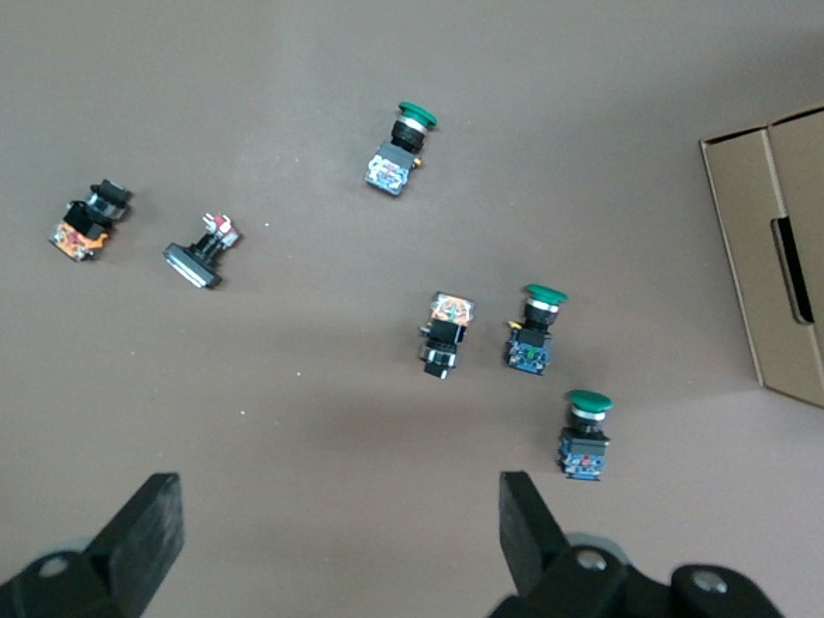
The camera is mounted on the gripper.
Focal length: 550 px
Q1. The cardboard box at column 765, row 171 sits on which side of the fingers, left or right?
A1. Right.

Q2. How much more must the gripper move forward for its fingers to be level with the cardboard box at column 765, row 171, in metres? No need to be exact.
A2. 0.27 m.

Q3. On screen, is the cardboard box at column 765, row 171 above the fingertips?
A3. Yes.

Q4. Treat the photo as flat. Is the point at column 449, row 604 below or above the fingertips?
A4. Below.

